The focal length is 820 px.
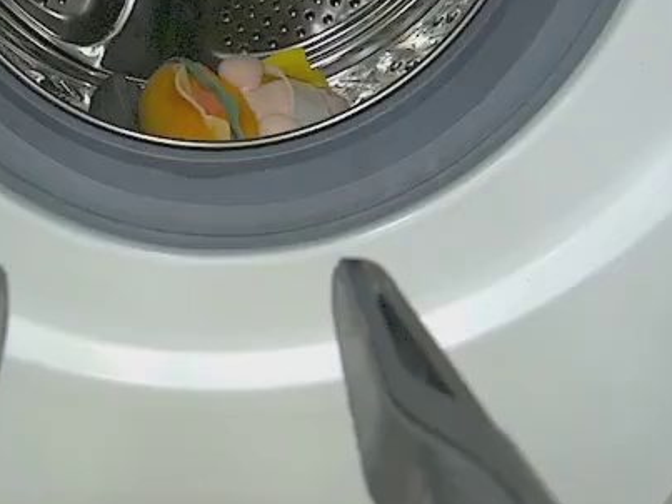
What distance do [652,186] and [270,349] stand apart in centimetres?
20.9

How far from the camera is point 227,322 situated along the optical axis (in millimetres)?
443

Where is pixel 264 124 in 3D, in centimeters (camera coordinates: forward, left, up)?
(58.4, 5.4, 9.2)

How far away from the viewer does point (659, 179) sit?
1.375 feet

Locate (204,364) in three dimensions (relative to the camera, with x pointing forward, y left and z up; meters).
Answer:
(0.447, 0.075, -0.063)

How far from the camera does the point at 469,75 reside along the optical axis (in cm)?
41.1

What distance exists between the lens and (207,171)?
1.460ft

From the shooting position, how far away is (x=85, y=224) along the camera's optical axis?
39.4 cm

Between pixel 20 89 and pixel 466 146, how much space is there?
23.6 cm

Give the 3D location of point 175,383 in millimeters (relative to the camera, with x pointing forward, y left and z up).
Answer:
(441, 90, -73)

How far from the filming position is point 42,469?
0.465m

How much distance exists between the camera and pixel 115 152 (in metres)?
0.449

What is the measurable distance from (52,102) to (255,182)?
13.0 cm

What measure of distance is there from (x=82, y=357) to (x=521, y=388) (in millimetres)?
243

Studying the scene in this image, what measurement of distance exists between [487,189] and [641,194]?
0.238 ft

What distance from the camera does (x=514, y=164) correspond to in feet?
1.362

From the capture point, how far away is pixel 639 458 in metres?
0.530
